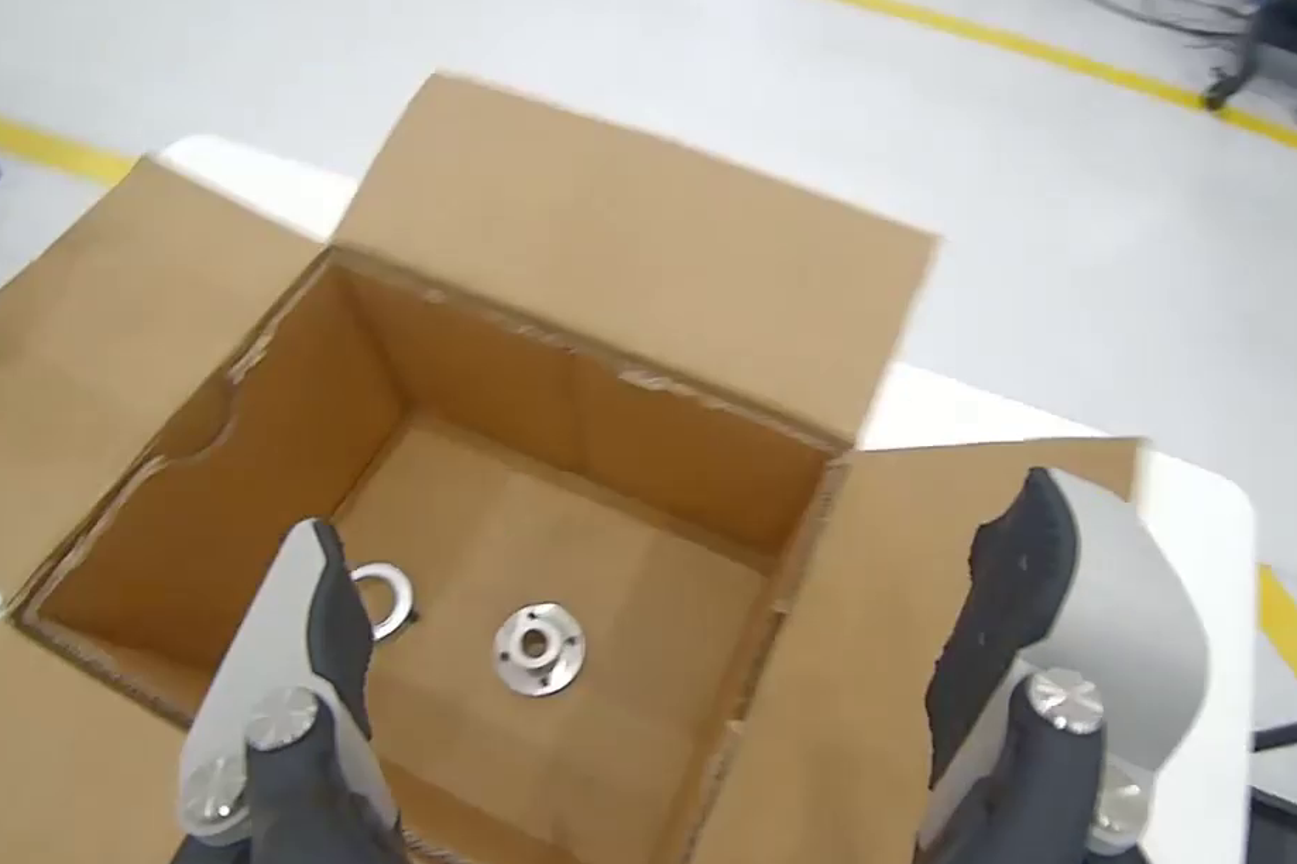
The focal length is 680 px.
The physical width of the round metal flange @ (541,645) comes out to 5.6 centimetres.
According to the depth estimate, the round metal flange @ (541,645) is 42.9 centimetres from the camera.
